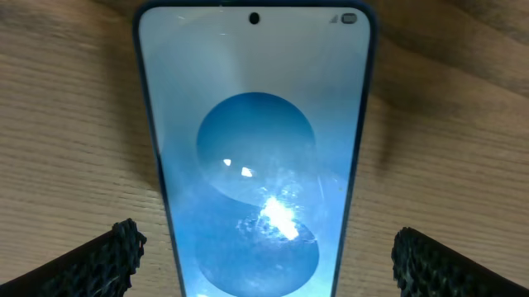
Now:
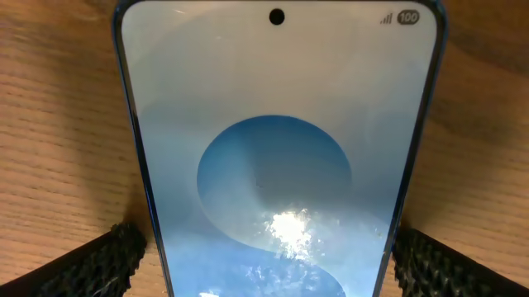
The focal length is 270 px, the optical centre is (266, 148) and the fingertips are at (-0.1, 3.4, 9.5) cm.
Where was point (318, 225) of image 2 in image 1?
[292, 182]
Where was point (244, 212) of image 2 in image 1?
[233, 172]
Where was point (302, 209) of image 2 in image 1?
[279, 169]
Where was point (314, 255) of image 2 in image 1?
[290, 208]
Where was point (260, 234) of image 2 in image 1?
[247, 190]
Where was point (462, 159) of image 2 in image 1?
[404, 128]
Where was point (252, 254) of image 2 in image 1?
[240, 208]
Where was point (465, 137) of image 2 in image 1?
[405, 111]
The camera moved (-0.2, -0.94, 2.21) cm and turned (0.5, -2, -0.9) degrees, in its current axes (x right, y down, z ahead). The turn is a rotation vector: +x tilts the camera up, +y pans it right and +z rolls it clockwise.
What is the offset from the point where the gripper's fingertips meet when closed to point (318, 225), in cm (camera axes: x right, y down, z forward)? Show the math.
Same point in image 1: (292, 182)
Lens distortion: small
With the camera's turn undone = (292, 182) rotated by (-0.5, 2, 0.9) degrees = (301, 185)
Shift in y = 185 - 225 = -40 px
Pixels from centre = 185 - 148 = 37 px
Depth = (focal length × move down - pixels from centre × move ahead) / shift = (270 × (-0.94) - 37 × 2.21) / (-40) = (-253.8 - 81.77) / (-40) = -335.57 / (-40) = 8.4 cm
Right of the camera = (x - centre x) × depth / focal length = (318 - 266) × 8.4 / 270 = 1.6 cm
Down from the camera = (y - centre y) × depth / focal length = (225 - 148) × 8.4 / 270 = 2.4 cm
From the fingertips = (right, down, depth) - fingertips = (1.6, 2.4, 8.4) - (-0.1, 3.4, 9.5) = (1.7, -1.0, -1.1) cm
Between the fingers? maybe
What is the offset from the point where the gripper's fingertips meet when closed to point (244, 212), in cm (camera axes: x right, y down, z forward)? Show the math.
Same point in image 1: (233, 172)
Lens distortion: small
With the camera's turn undone = (233, 172) rotated by (-0.5, 2, 0.9) degrees = (242, 174)
Shift in y = 174 - 212 = -38 px
Pixels from centre = 174 - 148 = 26 px
Depth = (focal length × move down - pixels from centre × move ahead) / shift = (270 × (-0.94) - 26 × 2.21) / (-38) = (-253.8 - 57.46) / (-38) = -311.26 / (-38) = 8.2 cm
Right of the camera = (x - centre x) × depth / focal length = (244 - 266) × 8.2 / 270 = -0.7 cm
Down from the camera = (y - centre y) × depth / focal length = (212 - 148) × 8.2 / 270 = 1.9 cm
From the fingertips = (right, down, depth) - fingertips = (-0.7, 1.9, 8.2) - (-0.1, 3.4, 9.5) = (-0.6, -1.5, -1.3) cm
Between the fingers? no
